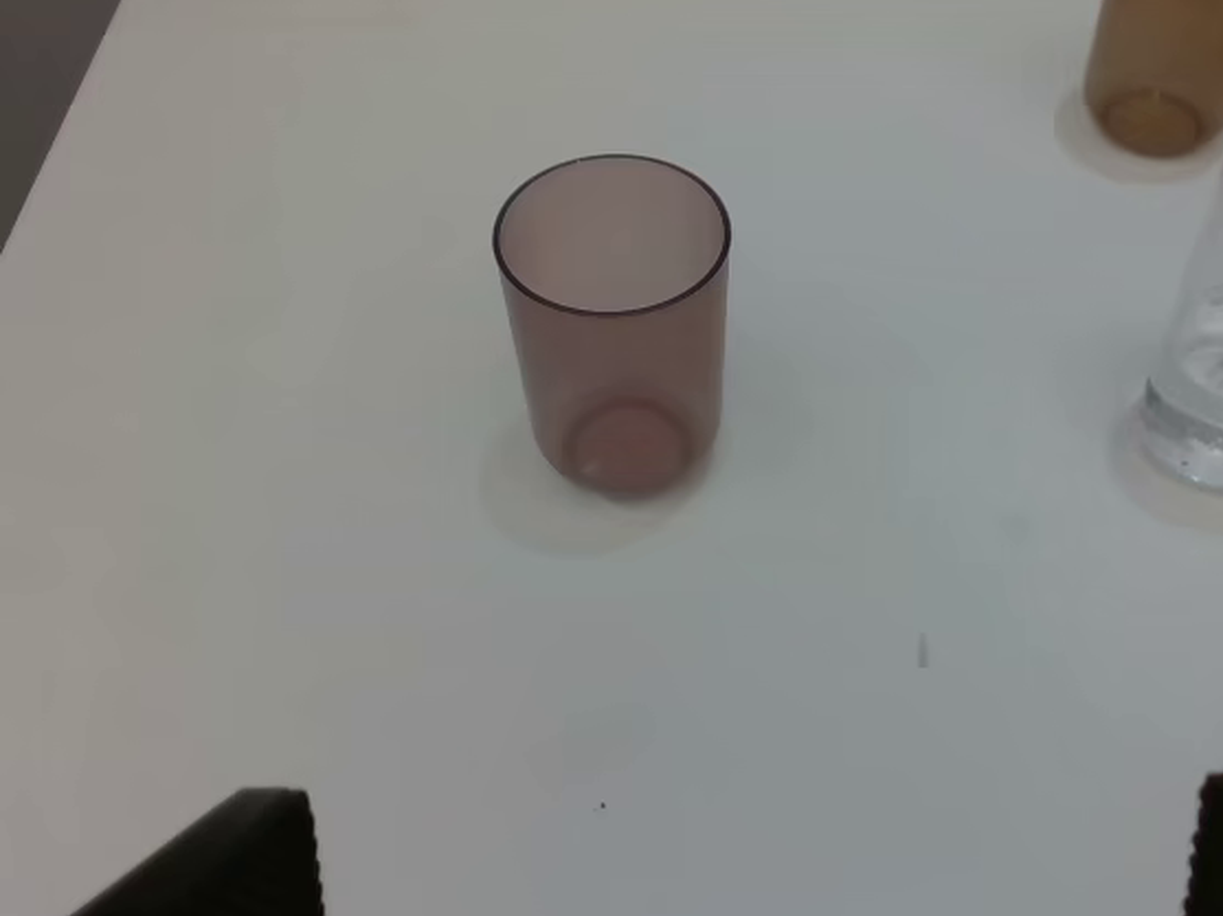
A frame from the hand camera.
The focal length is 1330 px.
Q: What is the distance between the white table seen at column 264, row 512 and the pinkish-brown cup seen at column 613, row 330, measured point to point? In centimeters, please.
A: Just about 15.2 centimeters.
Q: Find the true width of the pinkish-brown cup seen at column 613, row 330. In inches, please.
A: 2.6 inches, roughly.
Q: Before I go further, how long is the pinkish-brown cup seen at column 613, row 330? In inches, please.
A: It's about 4.5 inches long.
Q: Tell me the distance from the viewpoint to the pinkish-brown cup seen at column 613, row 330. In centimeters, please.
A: Around 39.3 centimeters.
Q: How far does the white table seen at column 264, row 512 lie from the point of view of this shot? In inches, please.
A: 18.2 inches, roughly.
